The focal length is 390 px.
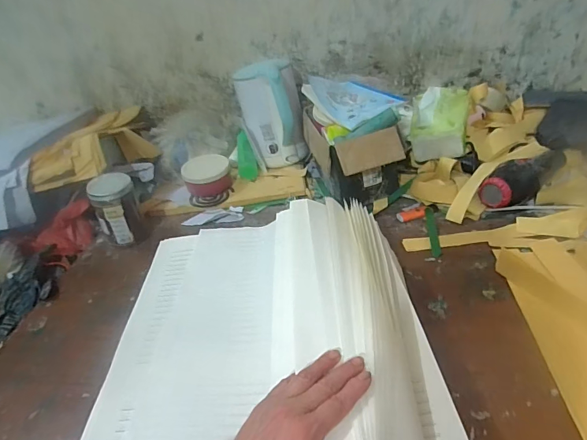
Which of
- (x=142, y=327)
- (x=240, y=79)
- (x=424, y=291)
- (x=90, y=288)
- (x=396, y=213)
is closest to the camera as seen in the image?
(x=142, y=327)

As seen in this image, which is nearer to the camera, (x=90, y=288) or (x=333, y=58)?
(x=90, y=288)

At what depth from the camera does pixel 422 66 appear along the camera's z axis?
1.001 meters

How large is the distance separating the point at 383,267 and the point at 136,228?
582 millimetres

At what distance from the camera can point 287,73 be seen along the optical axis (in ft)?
3.064

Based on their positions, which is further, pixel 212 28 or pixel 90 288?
pixel 212 28

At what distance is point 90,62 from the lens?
1103 mm

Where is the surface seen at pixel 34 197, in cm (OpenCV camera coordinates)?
(-56.2, -5.0, 83.5)

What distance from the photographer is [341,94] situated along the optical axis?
34.74 inches

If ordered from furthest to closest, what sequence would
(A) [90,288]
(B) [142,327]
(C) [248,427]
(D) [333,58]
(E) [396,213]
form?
(D) [333,58] → (E) [396,213] → (A) [90,288] → (B) [142,327] → (C) [248,427]

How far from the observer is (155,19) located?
3.333 ft

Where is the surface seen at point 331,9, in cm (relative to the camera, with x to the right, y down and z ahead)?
(9.4, -51.3, 93.7)

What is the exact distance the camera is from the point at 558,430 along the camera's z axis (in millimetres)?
421

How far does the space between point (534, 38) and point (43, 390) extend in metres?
1.219

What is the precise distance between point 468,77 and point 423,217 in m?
0.467

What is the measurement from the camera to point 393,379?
0.355 metres

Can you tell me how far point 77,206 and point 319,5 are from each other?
746 mm

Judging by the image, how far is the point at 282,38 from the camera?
3.211 feet

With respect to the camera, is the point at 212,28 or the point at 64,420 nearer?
the point at 64,420

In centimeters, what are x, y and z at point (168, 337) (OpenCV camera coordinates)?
(-15.3, 14.4, 47.3)

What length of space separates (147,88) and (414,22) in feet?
2.479

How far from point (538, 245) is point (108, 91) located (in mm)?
1168

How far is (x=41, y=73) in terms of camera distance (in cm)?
114.0
